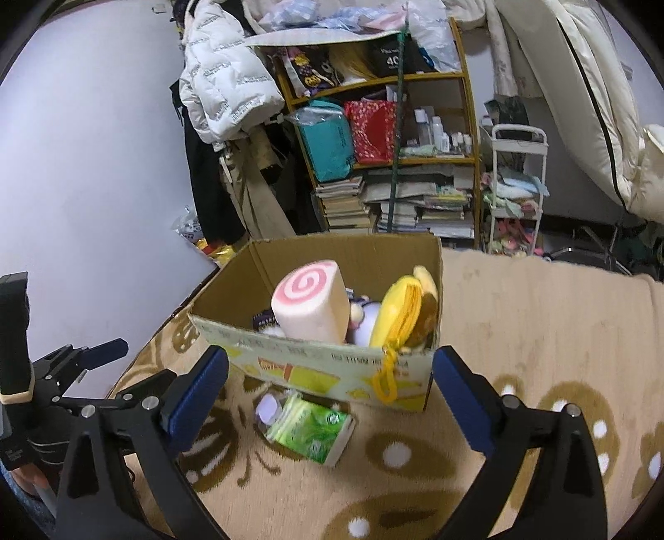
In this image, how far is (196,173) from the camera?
90.6 centimetres

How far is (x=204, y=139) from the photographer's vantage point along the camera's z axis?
80.5 cm

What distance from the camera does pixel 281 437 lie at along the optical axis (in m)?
0.21

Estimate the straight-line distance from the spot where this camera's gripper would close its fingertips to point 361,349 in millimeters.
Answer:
41

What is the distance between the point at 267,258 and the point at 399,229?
2.681ft

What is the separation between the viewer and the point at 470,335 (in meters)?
0.27

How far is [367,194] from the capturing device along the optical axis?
40.40 inches

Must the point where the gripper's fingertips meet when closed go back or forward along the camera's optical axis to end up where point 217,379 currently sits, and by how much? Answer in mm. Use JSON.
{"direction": "back", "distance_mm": 36}

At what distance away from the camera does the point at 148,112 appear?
797mm

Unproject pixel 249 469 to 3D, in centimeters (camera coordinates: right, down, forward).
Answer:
(-8.7, 20.7, 20.7)

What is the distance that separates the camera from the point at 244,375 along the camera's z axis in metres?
0.30

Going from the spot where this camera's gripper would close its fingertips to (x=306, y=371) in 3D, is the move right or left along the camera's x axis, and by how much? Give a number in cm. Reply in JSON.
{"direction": "left", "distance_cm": 2.3}

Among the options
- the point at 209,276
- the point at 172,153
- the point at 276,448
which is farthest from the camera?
the point at 209,276

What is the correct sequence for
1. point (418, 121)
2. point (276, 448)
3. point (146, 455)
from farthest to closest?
point (418, 121), point (276, 448), point (146, 455)

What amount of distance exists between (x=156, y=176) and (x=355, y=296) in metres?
1.15

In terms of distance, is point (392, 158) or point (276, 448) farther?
point (392, 158)

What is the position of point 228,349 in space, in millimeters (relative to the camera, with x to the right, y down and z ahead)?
(-110, 79, 251)

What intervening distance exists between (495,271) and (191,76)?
1.03m

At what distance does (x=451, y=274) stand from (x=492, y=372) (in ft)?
0.57

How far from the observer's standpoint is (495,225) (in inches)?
33.58

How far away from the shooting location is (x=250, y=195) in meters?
1.05

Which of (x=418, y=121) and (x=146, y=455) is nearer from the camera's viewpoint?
(x=146, y=455)

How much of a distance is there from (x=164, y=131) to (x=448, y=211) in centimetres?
136.3

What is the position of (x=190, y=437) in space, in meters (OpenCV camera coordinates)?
(-0.048, 0.055, 0.065)

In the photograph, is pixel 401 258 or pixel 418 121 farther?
pixel 418 121

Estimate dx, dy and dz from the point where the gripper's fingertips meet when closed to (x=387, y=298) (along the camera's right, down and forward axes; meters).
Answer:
(0.048, -0.017, 0.089)

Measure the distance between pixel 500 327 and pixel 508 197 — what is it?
632mm
